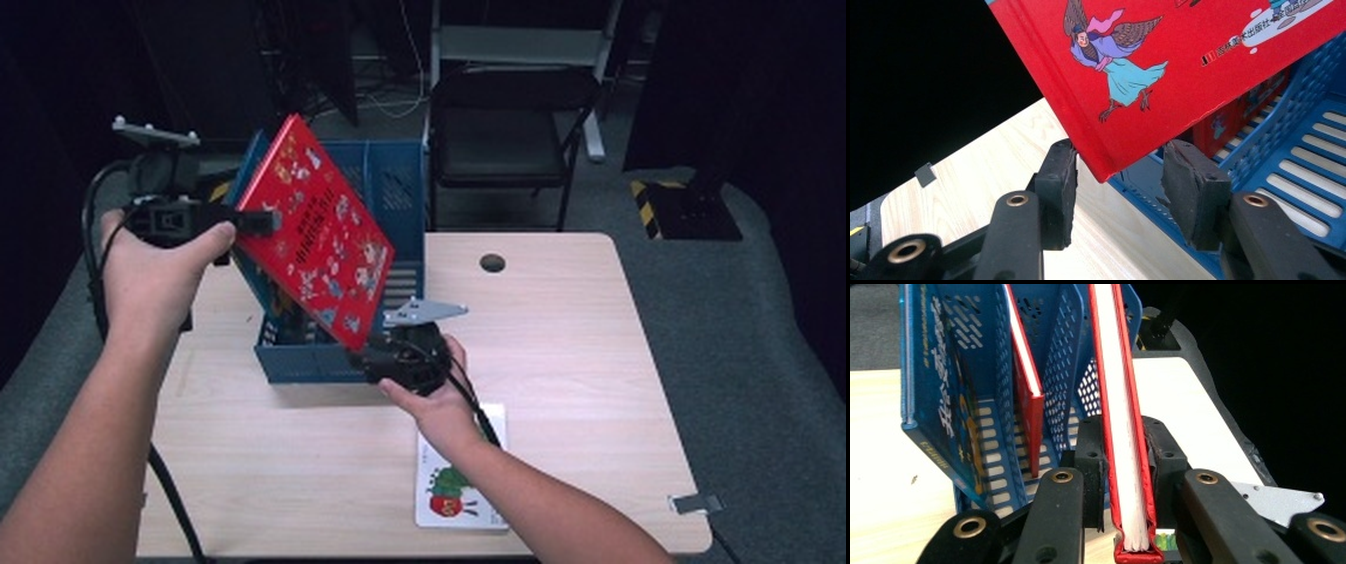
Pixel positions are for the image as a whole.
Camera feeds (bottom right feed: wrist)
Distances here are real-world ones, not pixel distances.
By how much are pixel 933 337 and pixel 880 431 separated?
0.935 ft

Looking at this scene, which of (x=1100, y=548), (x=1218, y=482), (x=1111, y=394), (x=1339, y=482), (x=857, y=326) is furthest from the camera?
(x=857, y=326)

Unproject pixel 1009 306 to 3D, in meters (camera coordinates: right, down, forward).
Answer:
(-0.092, -0.123, 0.270)

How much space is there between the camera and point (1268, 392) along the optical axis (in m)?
1.29

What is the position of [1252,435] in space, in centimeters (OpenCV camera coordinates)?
(83.5, 6.2, 140.3)

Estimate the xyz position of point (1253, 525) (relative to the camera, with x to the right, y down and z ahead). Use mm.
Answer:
(34, 22, 56)

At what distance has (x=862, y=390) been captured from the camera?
1.434 feet

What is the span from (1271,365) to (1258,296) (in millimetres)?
351

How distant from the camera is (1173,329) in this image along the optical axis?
1.91m

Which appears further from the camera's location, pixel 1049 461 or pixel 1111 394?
pixel 1049 461

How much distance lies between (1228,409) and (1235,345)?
360 mm

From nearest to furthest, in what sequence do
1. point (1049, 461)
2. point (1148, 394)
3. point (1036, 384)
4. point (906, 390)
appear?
point (906, 390) → point (1036, 384) → point (1049, 461) → point (1148, 394)

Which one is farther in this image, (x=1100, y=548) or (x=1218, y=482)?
(x=1100, y=548)

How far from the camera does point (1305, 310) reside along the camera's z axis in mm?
1106

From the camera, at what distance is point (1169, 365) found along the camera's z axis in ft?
2.40

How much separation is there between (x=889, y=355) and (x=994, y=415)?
103.8cm

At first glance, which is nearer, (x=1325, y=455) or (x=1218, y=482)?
(x=1218, y=482)

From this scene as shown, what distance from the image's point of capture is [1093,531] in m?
0.44

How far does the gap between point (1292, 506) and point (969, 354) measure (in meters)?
0.44

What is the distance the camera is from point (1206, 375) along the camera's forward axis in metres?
1.67

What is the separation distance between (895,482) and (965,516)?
1.407 feet

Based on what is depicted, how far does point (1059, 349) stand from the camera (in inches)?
15.15

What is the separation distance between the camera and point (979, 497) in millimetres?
301
